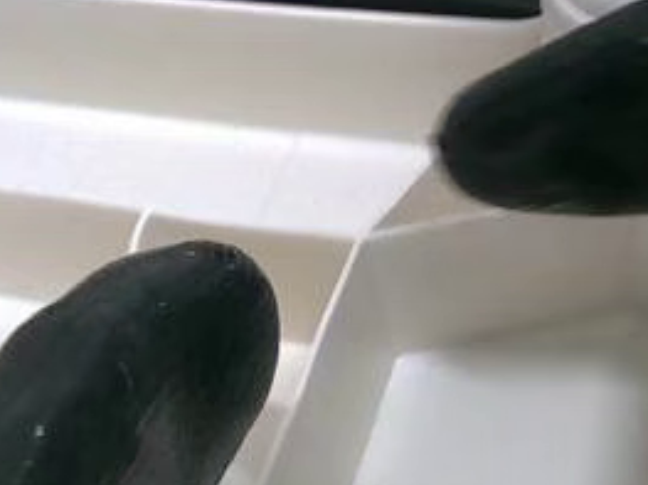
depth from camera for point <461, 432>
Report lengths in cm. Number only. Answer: 14.7
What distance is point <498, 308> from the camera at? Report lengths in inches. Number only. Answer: 6.3
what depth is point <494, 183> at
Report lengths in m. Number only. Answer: 0.128
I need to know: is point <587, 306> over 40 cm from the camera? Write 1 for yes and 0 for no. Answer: 0
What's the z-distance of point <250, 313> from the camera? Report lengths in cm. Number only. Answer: 9.5
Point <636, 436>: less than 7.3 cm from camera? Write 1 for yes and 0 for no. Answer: 0
